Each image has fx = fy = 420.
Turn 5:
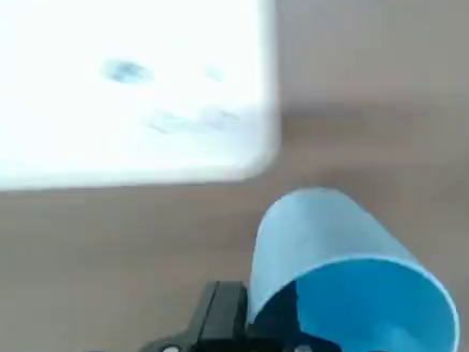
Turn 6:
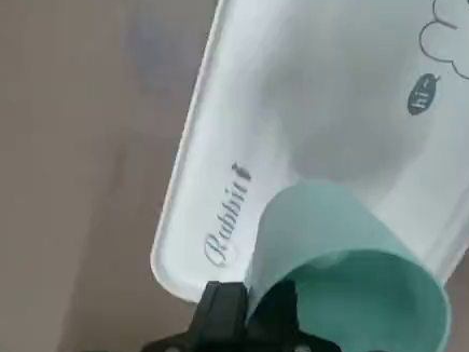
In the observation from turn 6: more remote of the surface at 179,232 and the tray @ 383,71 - the surface at 179,232
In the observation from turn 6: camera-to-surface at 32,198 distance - 0.318m
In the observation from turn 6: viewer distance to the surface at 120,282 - 0.345m
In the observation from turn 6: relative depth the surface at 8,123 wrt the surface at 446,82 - 0.039m
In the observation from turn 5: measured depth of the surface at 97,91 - 0.307m
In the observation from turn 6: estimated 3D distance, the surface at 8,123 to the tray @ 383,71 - 0.251m
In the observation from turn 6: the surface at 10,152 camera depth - 0.304m
